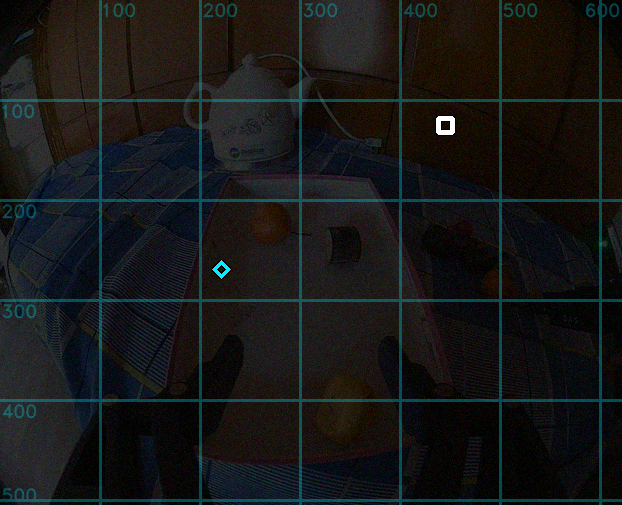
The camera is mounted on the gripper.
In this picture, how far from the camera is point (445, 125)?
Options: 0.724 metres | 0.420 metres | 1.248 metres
0.420 metres

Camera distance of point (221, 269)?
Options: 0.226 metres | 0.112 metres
0.226 metres

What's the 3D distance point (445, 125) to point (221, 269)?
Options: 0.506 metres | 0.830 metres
0.506 metres

